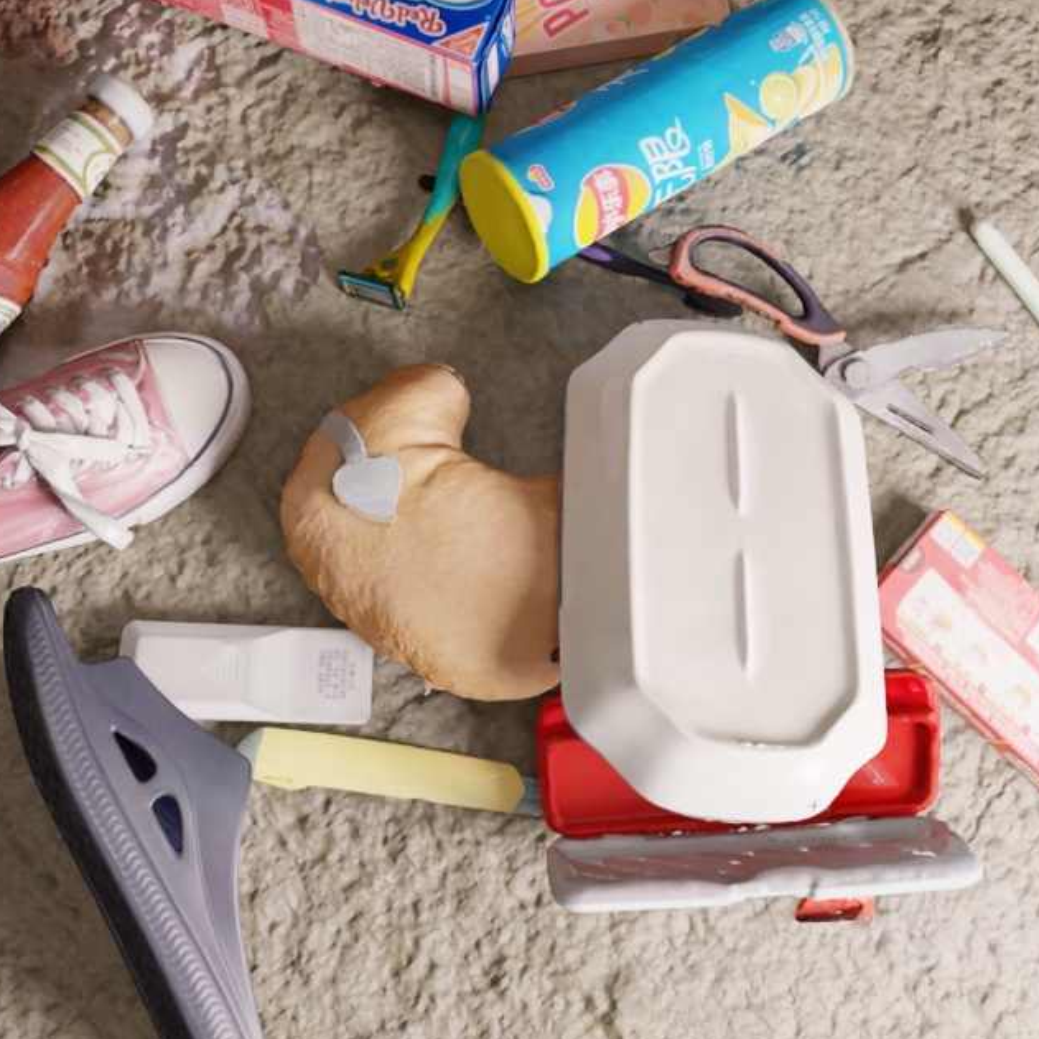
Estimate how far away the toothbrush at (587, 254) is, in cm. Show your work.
Edge pixels: (423, 175), (740, 315)
Real size parallel to the image plane: about 18.7 cm
Size in the image = sqrt((740 - 423)^2 + (315 - 175)^2) = 347 px
Focal length: about 1510 px
Depth = focal length * real size / size in the image = 1510 * 18.7 / 347 = 81.4 cm
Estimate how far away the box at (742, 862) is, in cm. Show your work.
Edge pixels: (554, 896), (980, 860)
Real size parallel to the image plane: about 20.5 cm
Size in the image = sqrt((980 - 554)^2 + (896 - 860)^2) = 428 px
Depth = focal length * real size / size in the image = 1510 * 20.5 / 428 = 72.3 cm
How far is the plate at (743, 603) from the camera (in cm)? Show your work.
Edge pixels: (724, 325), (721, 822)
Real size parallel to the image plane: about 23.9 cm
Size in the image = sqrt((724 - 721)^2 + (822 - 325)^2) = 497 px
Depth = focal length * real size / size in the image = 1510 * 23.9 / 497 = 72.6 cm
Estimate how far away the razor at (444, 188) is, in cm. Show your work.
Edge pixels: (460, 113), (367, 302)
Real size parallel to the image plane: about 11.0 cm
Size in the image = sqrt((460 - 367)^2 + (302 - 113)^2) = 211 px
Depth = focal length * real size / size in the image = 1510 * 11.0 / 211 = 78.7 cm
